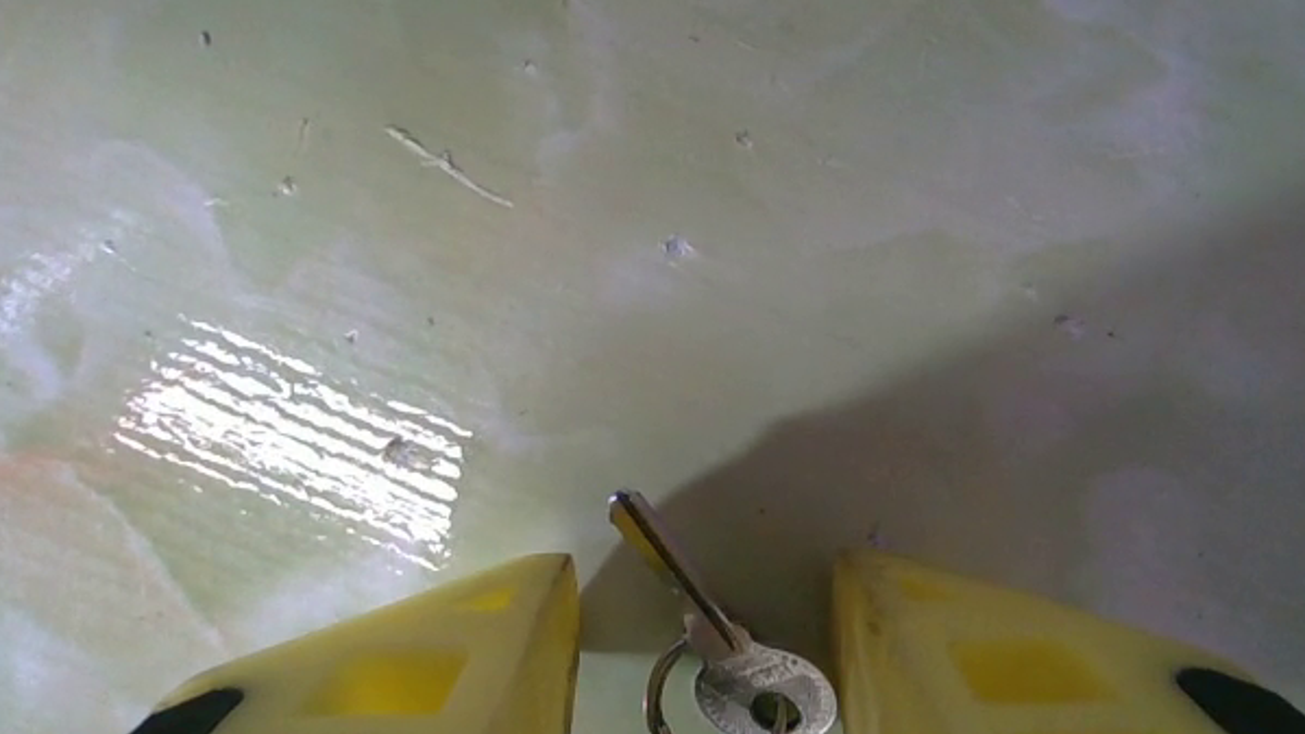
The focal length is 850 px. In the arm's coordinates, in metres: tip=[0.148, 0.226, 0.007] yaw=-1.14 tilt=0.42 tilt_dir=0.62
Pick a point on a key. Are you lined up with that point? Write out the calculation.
Key: at (711, 654)
Where the gripper would land: (706, 590)
Error right in the picture ≈ 0.001 m
Error up in the picture ≈ -0.006 m
Picture right, in the arm's axes = (cos(yaw), sin(yaw)) = (cos(-1.14), sin(-1.14)) = (0.418, -0.909)
Picture up, in the arm's axes = (-sin(yaw), cos(yaw)) = (0.909, 0.418)
Move = error right * picture right + error up * picture up = 0.001 * (0.418, -0.909) + (-0.006) * (0.909, 0.418) = (-0.005, -0.003) m
New position = tip + move = (0.148, 0.226) + (-0.005, -0.003) = (0.143, 0.223) m
Distance to move = sqrt((-0.005)^2 + (-0.003)^2) = 0.006 m
Lined up (within 0.02 m)? 0.006 < 0.02, so yes
